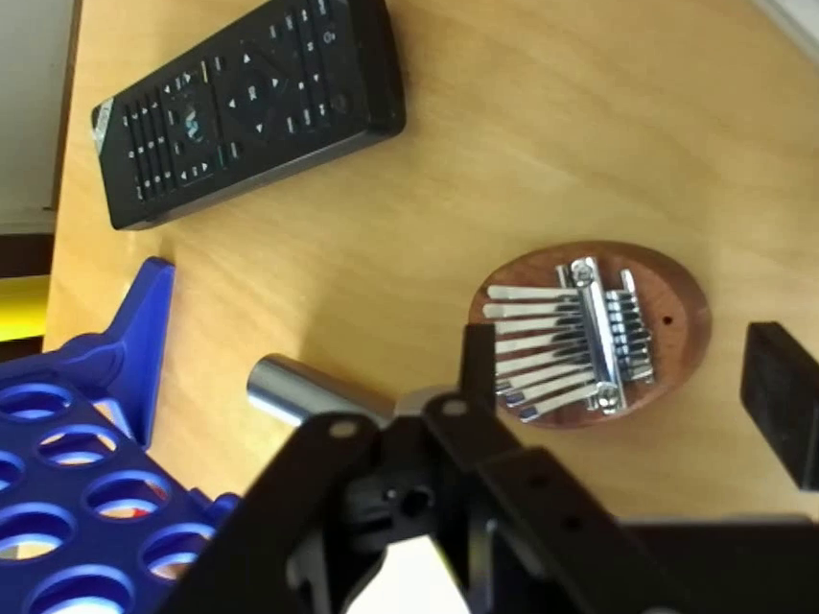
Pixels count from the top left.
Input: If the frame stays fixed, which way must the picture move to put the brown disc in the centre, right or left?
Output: left
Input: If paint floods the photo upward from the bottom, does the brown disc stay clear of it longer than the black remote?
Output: no
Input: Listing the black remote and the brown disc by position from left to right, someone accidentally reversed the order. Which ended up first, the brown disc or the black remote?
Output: the brown disc
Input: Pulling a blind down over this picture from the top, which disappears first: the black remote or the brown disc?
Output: the black remote
